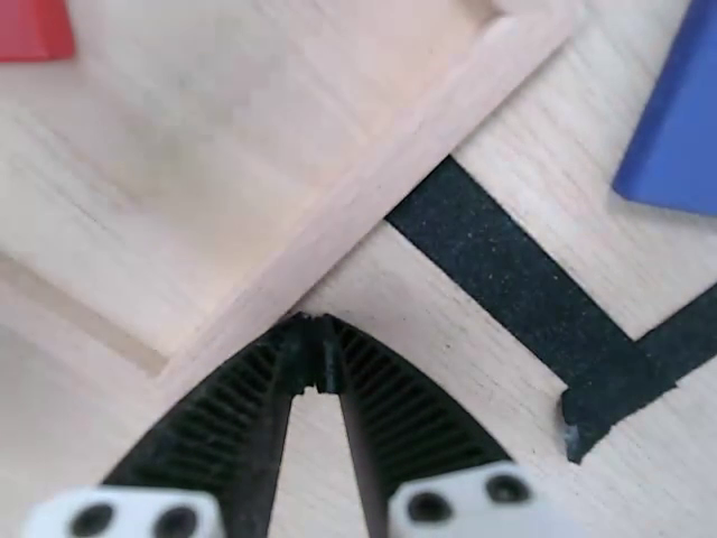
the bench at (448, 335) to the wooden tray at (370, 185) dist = 0.042 meters.
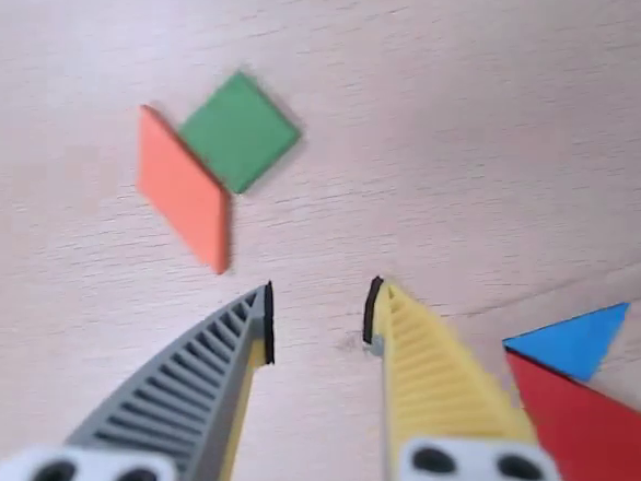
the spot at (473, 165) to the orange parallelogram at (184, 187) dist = 0.115 meters.
